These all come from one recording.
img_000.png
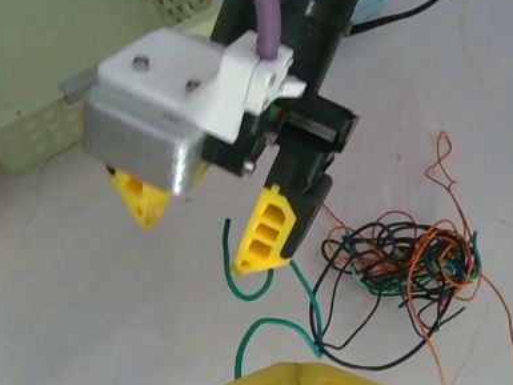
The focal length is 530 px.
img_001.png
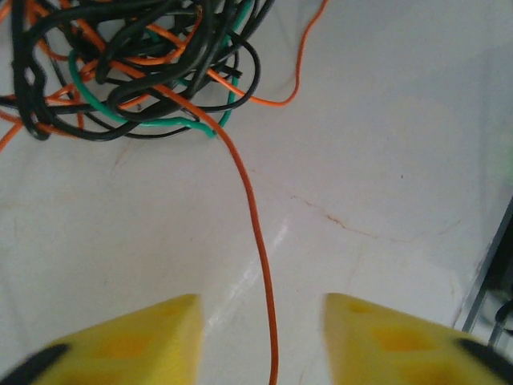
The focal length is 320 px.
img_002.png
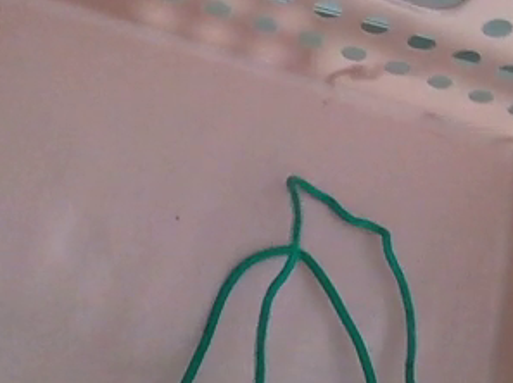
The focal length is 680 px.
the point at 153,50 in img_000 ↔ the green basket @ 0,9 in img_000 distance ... 15 in
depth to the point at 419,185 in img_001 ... 8 in
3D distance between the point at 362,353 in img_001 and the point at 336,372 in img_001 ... 1 in
